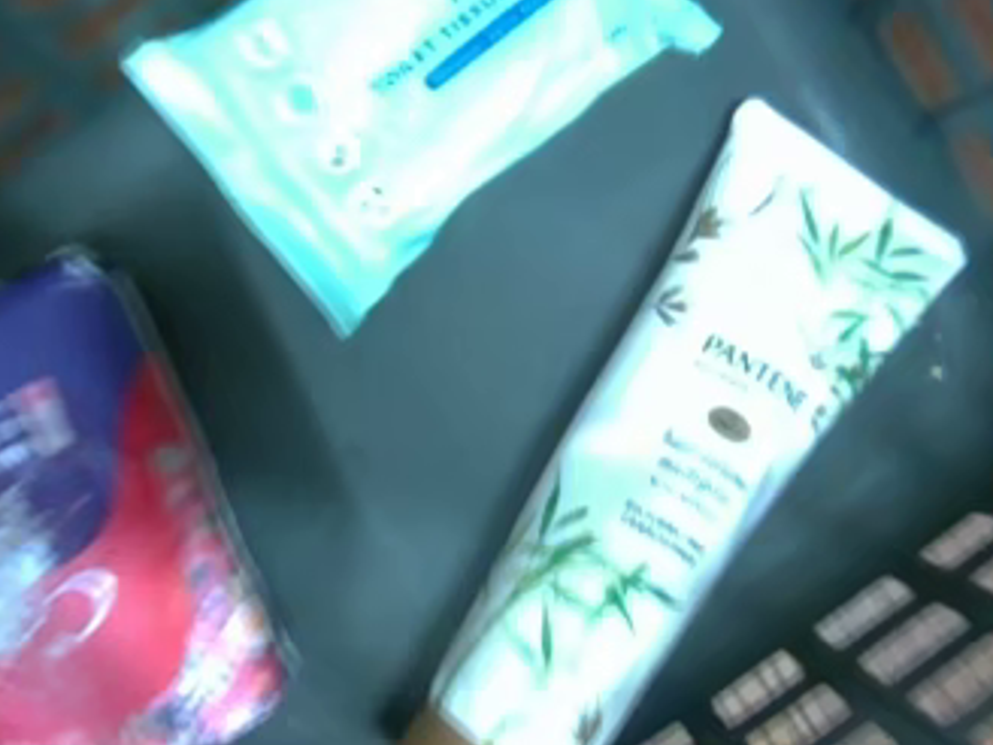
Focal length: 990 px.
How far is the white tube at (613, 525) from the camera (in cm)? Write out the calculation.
Real size ~ 18.2 cm
Opposite edges: (466, 735), (861, 173)
Apparent size = sqrt((861 - 466)**2 + (735 - 173)**2) = 687 px
Distance from the camera = focal length * real size / apparent size = 990 * 18.2 / 687 = 26.2 cm
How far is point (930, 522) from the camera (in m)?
0.28
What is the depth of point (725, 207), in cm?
25.8
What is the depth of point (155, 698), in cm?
23.3
